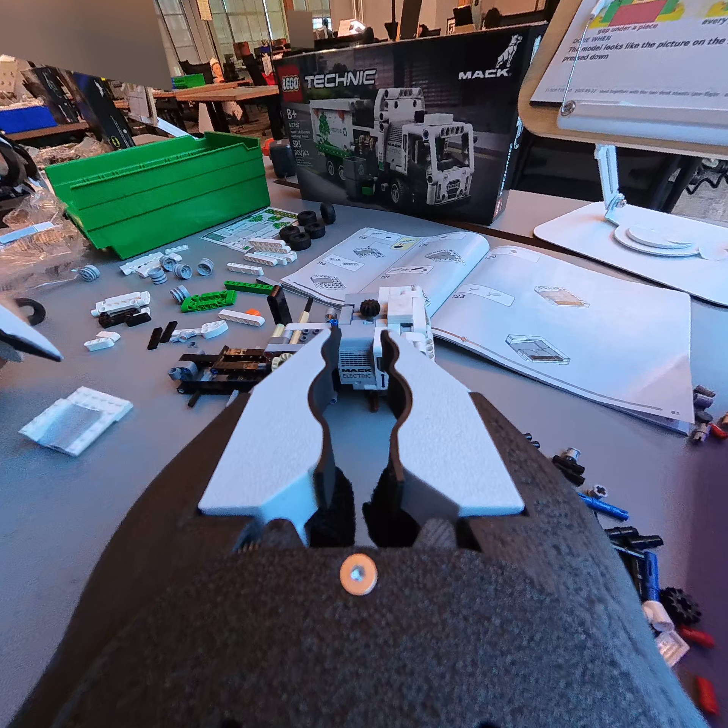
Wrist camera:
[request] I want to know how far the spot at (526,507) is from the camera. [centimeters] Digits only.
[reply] 6.3
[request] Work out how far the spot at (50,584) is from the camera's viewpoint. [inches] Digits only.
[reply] 6.5
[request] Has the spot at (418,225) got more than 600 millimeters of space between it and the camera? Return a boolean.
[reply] False
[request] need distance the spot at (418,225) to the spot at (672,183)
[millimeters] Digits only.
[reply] 1178
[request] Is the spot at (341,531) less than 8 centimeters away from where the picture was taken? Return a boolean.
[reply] False
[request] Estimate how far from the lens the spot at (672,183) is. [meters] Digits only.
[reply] 1.022
